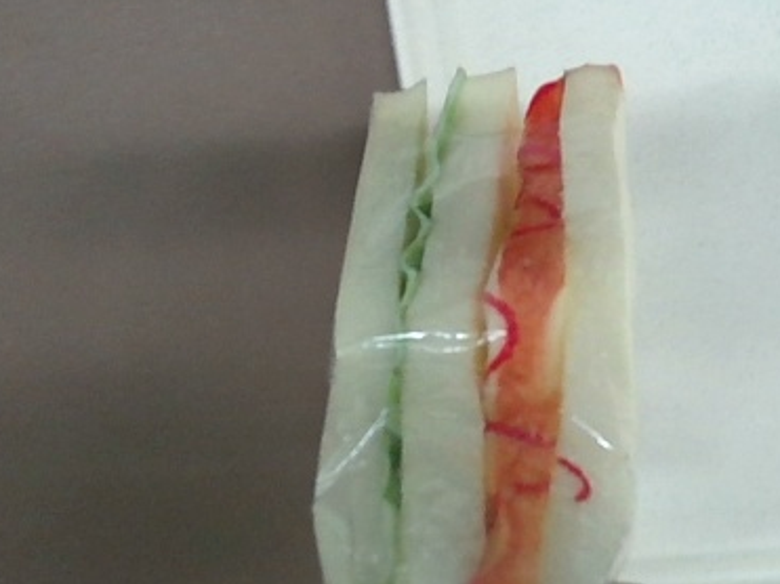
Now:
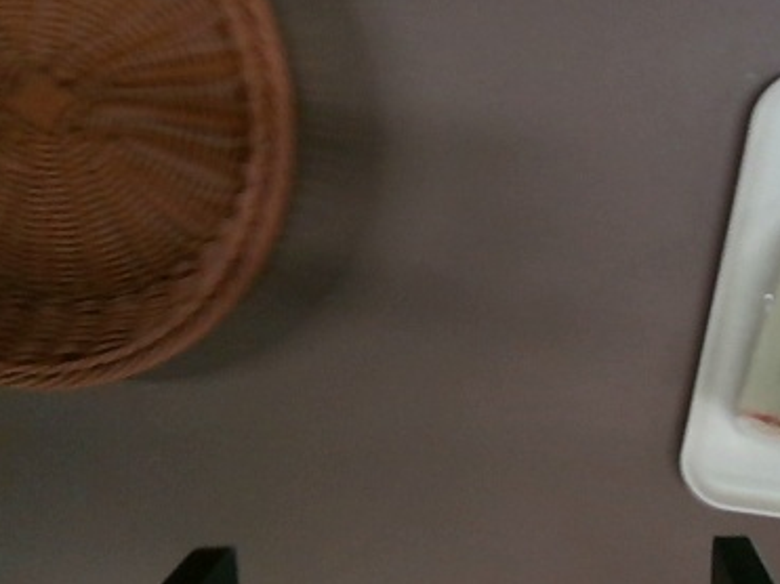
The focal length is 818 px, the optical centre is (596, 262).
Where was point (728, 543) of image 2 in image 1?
on the gripper
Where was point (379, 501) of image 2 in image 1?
out of view
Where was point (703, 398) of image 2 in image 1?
hidden
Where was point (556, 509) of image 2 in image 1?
out of view
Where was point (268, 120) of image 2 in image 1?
out of view
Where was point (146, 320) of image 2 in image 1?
out of view
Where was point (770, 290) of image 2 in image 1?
hidden
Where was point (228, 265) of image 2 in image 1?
out of view
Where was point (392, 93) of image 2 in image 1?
out of view
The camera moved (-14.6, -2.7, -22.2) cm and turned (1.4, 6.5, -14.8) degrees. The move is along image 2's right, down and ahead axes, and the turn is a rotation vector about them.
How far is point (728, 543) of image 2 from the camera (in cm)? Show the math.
Match in image 1: it moves with the camera, so can't triangulate
Estimated depth ~ 13.9 cm
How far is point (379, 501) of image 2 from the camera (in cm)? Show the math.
Match in image 1: out of view, so can't triangulate
Estimated depth ~ 50.5 cm
